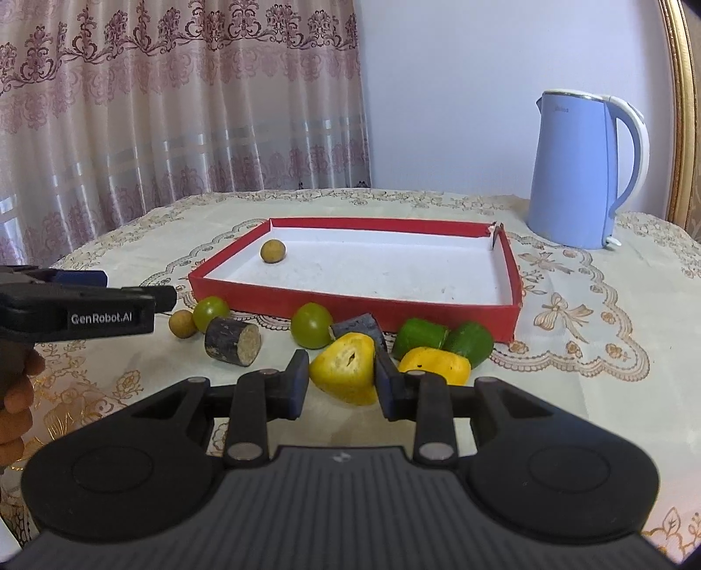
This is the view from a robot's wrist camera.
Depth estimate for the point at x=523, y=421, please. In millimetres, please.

about 61mm

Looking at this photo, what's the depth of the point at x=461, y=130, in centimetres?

about 111.4cm

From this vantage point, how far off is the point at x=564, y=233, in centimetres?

about 39.7cm

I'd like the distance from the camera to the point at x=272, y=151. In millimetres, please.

about 1136mm

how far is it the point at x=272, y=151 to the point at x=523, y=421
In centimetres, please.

about 122.3cm

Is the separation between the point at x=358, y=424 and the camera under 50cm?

yes

